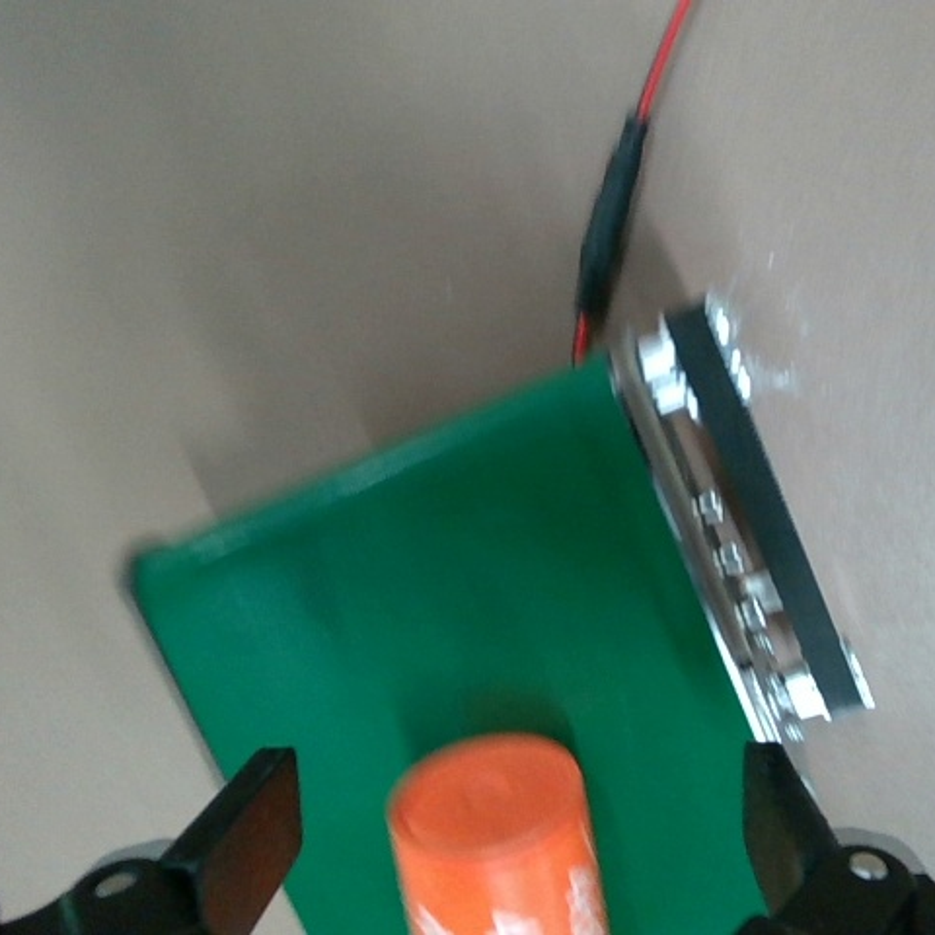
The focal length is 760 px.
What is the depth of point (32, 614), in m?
0.31
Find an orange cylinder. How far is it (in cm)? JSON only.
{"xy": [493, 830], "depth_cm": 17.0}
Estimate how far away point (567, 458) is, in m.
0.18
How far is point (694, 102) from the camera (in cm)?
21.9
